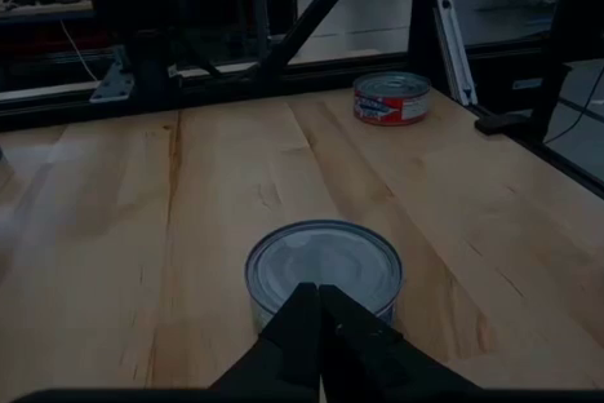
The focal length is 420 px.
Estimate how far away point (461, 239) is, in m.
0.297
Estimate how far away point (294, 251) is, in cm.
24.4
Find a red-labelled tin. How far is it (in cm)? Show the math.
Position in the image: (392, 92)
Edge pixels: (355, 98), (427, 98)
Apparent span = 427 - 355 = 72 px
True span ≈ 7.7 cm
Depth = focal length * true span / apparent span = 420 * 7.7 / 72 = 44.9 cm
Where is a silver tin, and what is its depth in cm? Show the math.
Position in the image: (318, 251)
Edge pixels: (245, 274), (401, 271)
Apparent span = sqrt((401 - 245)^2 + (274 - 271)^2) = 156 px
True span ≈ 8.4 cm
Depth = focal length * true span / apparent span = 420 * 8.4 / 156 = 22.6 cm
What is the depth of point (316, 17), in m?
0.516
